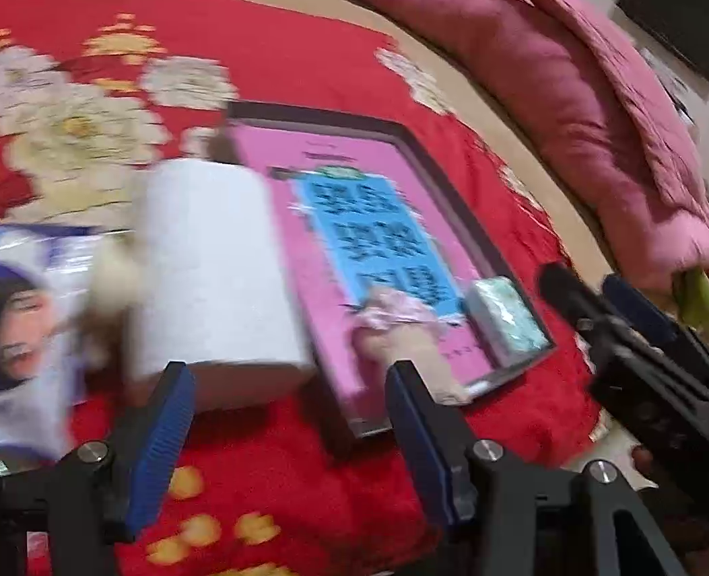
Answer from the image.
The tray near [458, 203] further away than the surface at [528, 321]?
yes

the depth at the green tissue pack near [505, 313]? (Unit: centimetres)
33.2 centimetres

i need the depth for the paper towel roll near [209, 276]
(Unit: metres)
0.179 metres

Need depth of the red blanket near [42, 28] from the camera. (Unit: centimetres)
33.8 centimetres

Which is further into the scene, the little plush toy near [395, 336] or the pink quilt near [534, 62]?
the pink quilt

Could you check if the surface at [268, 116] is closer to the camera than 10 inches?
no

